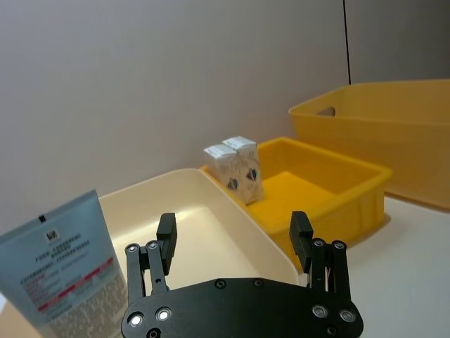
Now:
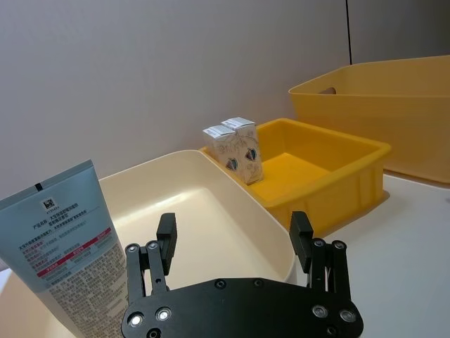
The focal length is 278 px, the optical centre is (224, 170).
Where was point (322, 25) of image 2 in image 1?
[322, 47]
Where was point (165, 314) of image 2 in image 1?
on the gripper
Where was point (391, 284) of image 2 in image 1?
[396, 314]
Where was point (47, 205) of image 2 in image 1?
[50, 237]
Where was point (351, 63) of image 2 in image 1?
[350, 83]
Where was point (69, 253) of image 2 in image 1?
[71, 286]
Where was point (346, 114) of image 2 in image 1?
[347, 136]
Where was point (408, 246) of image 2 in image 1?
[411, 273]
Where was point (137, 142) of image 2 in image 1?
[138, 160]
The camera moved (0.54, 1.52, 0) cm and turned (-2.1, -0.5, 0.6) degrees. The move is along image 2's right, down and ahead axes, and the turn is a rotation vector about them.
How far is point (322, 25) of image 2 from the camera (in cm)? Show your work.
In image 1: (322, 47)
Lens distortion: small
Corrected for the turn = (322, 47) rotated by (2.1, 0.5, -0.6) degrees = (325, 33)
Disparity in y = 33 - 25 = 8 px, too small to triangulate
Depth by eye ≈ 52.3 cm
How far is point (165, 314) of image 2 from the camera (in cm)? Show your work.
In image 1: it moves with the camera, so can't triangulate
Depth by eye ≈ 11.5 cm
